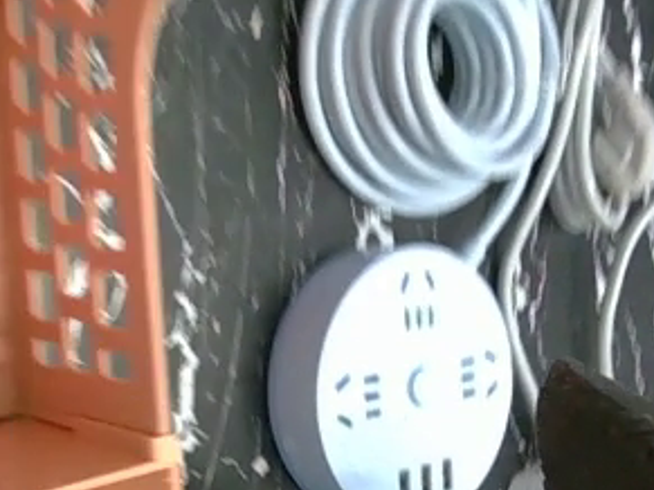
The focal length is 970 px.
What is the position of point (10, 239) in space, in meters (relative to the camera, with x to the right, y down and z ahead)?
(-0.097, -0.002, 0.291)

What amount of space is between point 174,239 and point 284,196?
0.171 ft

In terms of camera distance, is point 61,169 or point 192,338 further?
point 192,338

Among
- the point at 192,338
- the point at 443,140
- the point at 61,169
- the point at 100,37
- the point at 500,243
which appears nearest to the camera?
the point at 100,37

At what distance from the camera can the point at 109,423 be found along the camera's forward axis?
0.25 meters

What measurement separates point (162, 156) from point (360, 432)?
123 mm

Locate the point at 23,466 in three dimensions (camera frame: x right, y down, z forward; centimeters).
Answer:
(-7.6, 5.5, 23.7)

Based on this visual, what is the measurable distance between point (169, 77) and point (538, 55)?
0.544ft

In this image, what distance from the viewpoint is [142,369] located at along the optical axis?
0.24 metres

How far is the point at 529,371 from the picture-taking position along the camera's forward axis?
0.46 metres

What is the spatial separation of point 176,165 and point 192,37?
4.7cm

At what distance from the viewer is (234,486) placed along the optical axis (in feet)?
1.17

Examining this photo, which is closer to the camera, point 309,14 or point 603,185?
point 309,14

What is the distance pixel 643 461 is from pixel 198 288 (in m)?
0.25

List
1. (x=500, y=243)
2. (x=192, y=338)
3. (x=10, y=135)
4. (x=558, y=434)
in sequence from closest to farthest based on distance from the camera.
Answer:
(x=558, y=434)
(x=10, y=135)
(x=192, y=338)
(x=500, y=243)

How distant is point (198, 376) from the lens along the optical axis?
1.138 ft

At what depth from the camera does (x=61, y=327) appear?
272 millimetres

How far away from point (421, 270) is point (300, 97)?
8.2 centimetres

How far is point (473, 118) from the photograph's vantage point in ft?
1.34

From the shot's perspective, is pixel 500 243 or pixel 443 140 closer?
pixel 443 140

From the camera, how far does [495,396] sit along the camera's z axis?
408mm

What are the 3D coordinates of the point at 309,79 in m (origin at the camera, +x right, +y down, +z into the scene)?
(-0.007, -0.063, 0.370)

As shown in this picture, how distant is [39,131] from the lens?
10.81 inches
